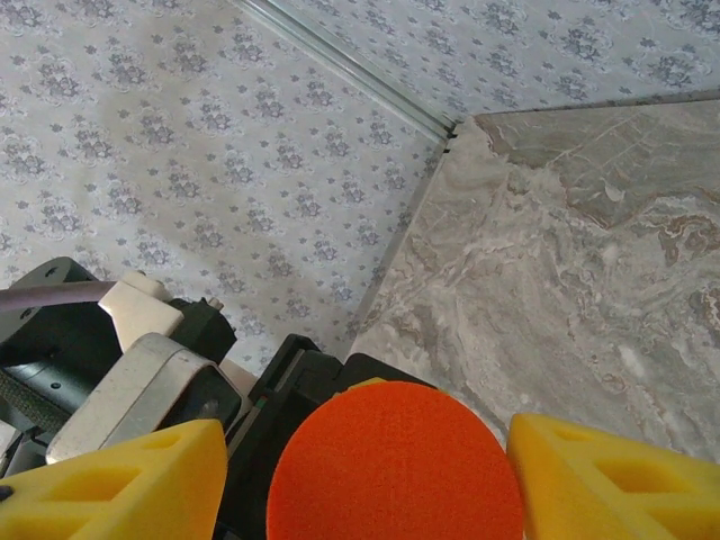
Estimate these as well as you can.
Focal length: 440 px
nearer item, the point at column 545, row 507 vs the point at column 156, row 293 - the point at column 545, row 507
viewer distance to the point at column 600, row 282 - 43.6 cm
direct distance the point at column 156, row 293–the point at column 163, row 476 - 8.9 cm
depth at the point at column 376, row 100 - 77.0 cm
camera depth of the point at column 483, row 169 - 65.9 cm
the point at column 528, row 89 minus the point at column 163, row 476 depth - 50.5 cm
